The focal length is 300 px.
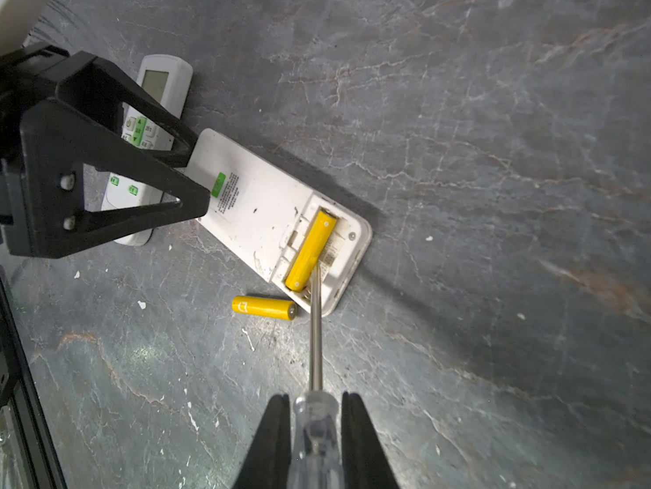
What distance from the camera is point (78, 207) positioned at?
0.14 meters

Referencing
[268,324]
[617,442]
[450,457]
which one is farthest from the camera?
[268,324]

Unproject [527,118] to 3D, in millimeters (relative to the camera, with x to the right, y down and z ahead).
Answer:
(86, -50, 130)

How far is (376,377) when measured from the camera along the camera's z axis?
14.9 cm

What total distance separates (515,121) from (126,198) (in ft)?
0.87

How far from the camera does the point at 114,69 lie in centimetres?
17.6

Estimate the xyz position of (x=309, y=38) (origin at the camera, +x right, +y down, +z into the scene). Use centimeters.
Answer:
(-1.1, -12.2, 18.5)

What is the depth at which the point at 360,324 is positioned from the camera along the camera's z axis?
15.5 centimetres

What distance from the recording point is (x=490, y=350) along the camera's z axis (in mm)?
129

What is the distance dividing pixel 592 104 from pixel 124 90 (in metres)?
0.24

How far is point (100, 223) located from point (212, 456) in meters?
0.15

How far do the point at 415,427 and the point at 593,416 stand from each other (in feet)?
0.21

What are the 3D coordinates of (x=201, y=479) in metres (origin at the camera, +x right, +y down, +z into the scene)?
(-0.083, 0.146, 0.195)

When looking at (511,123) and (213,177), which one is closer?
(511,123)

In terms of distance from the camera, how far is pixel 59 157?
0.380 ft

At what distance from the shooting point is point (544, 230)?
124 mm

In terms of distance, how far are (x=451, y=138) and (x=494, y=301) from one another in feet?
0.24

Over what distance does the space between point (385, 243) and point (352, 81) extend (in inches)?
3.55

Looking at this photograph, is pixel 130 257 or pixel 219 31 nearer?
pixel 219 31

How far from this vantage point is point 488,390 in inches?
5.04

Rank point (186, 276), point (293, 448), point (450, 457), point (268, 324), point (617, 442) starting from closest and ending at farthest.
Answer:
point (293, 448)
point (617, 442)
point (450, 457)
point (268, 324)
point (186, 276)

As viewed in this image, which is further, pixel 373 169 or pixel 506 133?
pixel 373 169

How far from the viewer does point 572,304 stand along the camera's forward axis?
0.387 ft
